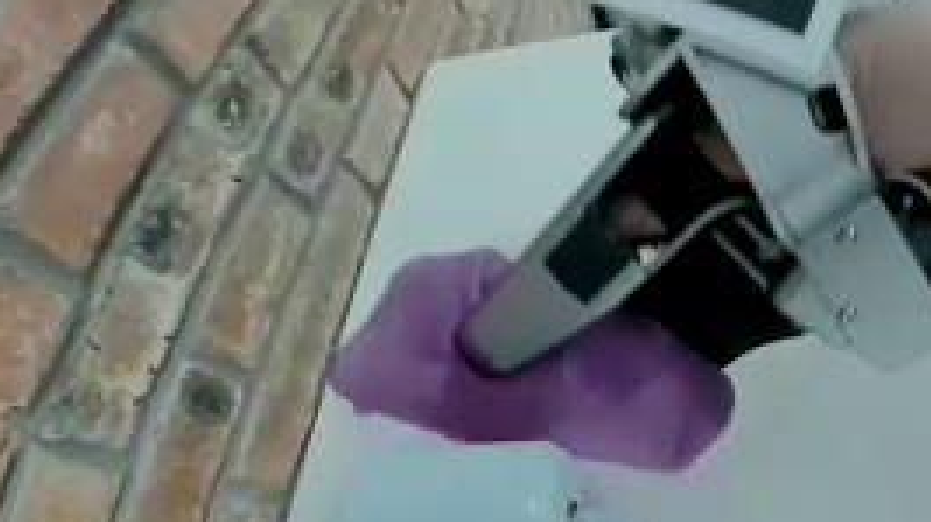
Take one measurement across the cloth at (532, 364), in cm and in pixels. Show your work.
Real size ≈ 14.4 cm
Endpoints: (369, 315), (727, 424)
Apparent size = √((727 - 369)² + (424 - 315)²) = 374 px
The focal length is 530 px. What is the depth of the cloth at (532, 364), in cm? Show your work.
Depth = focal length × real size / apparent size = 530 × 14.4 / 374 = 20.4 cm
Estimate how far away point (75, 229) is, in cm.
21.3
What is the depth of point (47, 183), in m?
0.20
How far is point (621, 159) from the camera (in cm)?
13.7
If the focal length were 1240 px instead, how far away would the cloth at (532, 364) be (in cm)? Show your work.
Depth = focal length × real size / apparent size = 1240 × 14.4 / 374 = 47.7 cm
